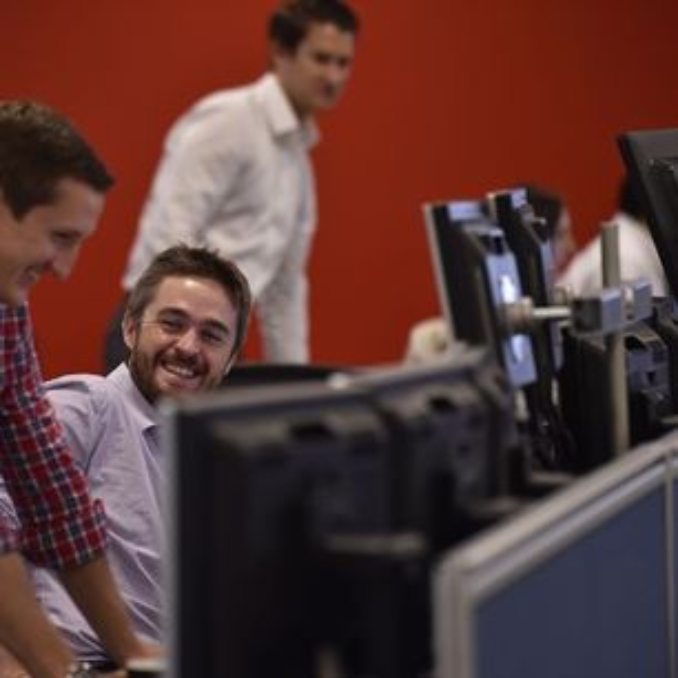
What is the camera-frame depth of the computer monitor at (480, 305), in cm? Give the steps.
Edges: (479, 201), (515, 388)
Physical span across the view ≈ 20.3 cm
Span in pixels = sqrt((515 - 479)^2 + (388 - 201)^2) = 190 px
Focal length ≈ 2910 px
Depth = focal length * physical span / span in pixels = 2910 * 20.3 / 190 = 310.9 cm
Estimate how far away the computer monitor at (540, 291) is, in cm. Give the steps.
Edges: (512, 187), (563, 465)
Physical span across the view ≈ 34.5 cm
Span in pixels = sqrt((563 - 512)^2 + (465 - 187)^2) = 283 px
Depth = focal length * physical span / span in pixels = 2910 * 34.5 / 283 = 354.8 cm
